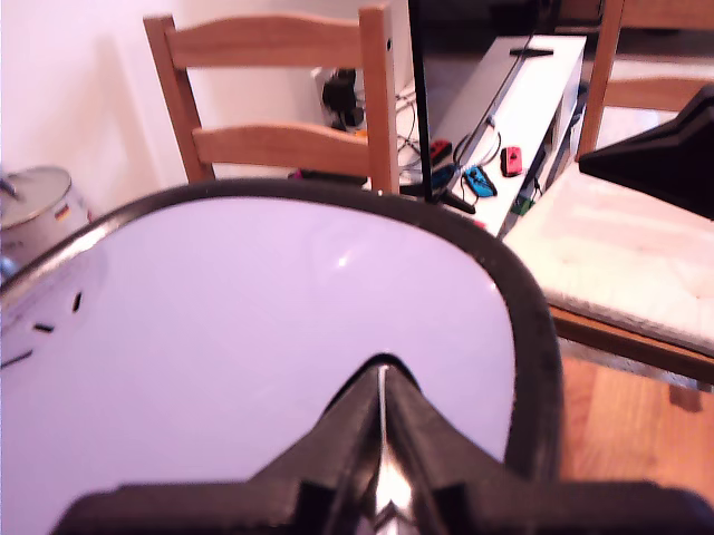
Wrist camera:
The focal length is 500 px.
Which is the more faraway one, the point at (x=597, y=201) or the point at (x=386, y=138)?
The point at (x=597, y=201).
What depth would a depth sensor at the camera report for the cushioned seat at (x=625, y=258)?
Roughly 0.742 meters.
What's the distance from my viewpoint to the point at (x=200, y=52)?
Roughly 0.561 meters.
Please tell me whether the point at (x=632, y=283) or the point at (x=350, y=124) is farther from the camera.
The point at (x=350, y=124).
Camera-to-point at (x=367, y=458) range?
Roughly 0.101 meters.
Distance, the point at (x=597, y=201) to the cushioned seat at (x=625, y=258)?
Roughly 0.147 meters.
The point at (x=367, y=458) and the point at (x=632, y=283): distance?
Roughly 0.707 meters.
